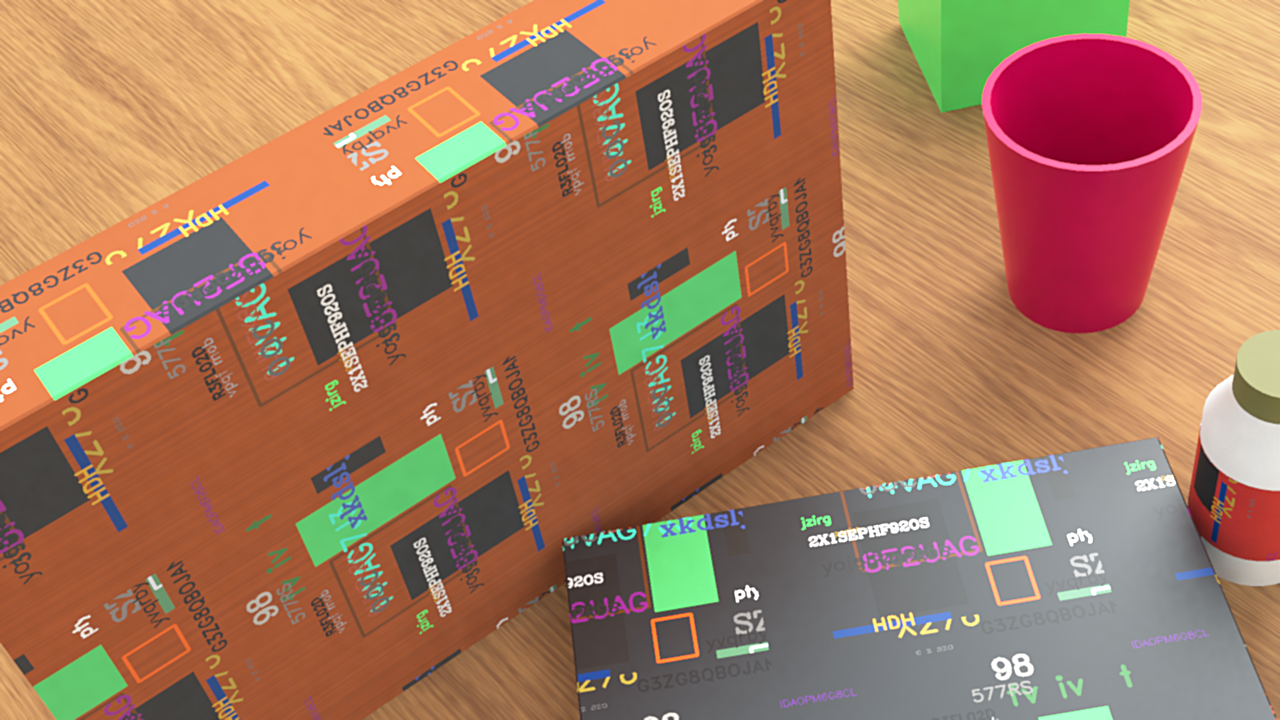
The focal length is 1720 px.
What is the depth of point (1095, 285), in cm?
67.3
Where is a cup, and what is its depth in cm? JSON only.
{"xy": [1086, 212], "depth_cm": 63.8}
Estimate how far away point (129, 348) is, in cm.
46.6
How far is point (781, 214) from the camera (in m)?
0.601
